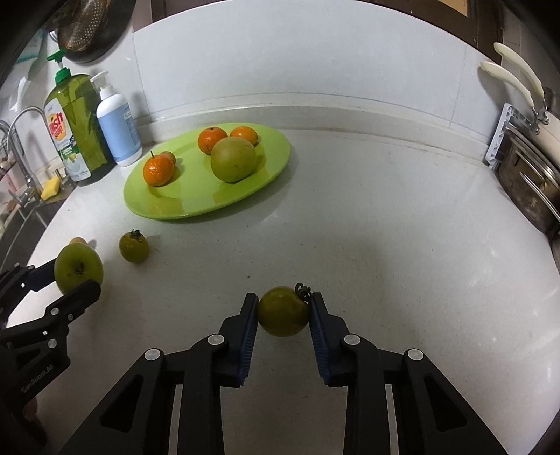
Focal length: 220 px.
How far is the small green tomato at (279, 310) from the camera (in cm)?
11.4
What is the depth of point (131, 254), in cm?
15.5
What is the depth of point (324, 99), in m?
0.296
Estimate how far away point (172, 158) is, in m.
0.249
